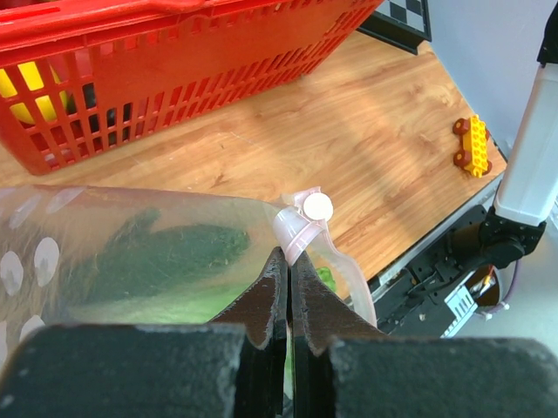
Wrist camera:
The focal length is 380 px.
> Distance of the spot at pixel (55, 131) relative to the spot at pixel (41, 117)? I need it in m.
0.034
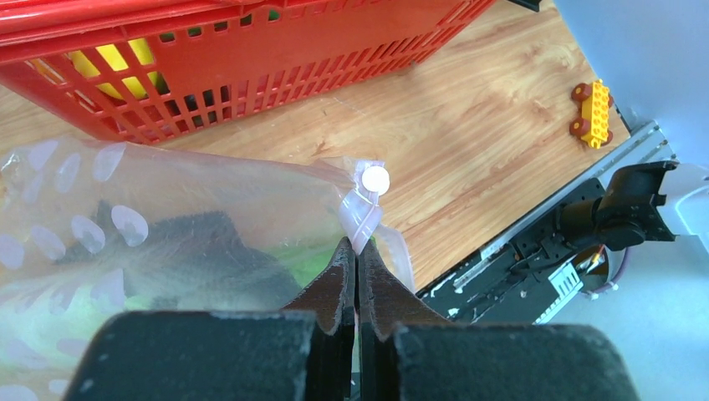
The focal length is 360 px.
> Distance of the spot at pixel (511, 84) relative to the spot at pixel (28, 376)? I need it in m.
0.626
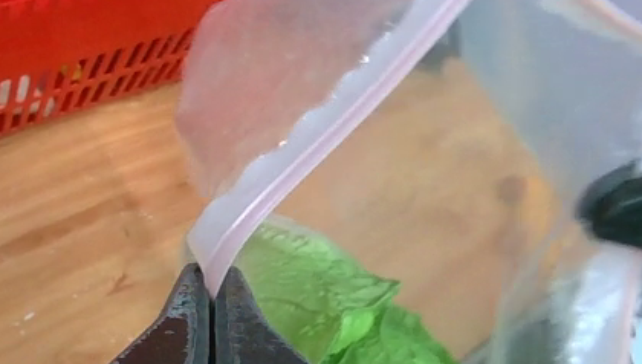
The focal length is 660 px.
> Distance of the spot at pixel (153, 308) relative to the spot at pixel (601, 343)? I need it in m.
0.390
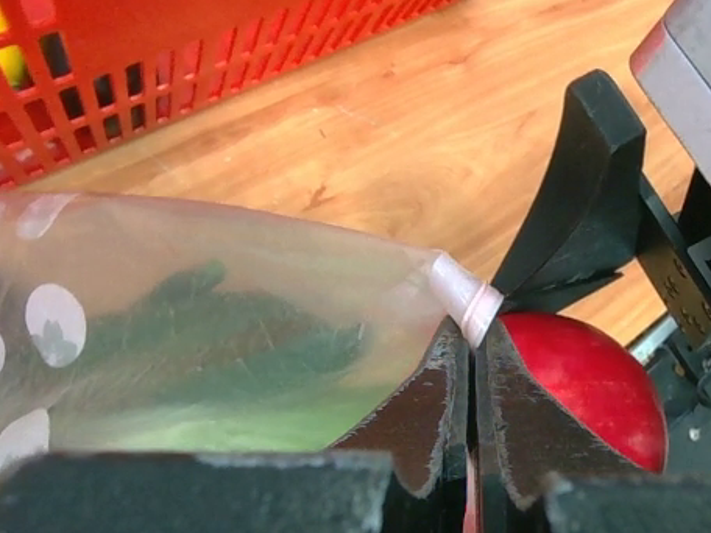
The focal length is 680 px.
> Distance of the spot at pixel (36, 53) relative to the spot at pixel (657, 360)? I need it in m.
0.426
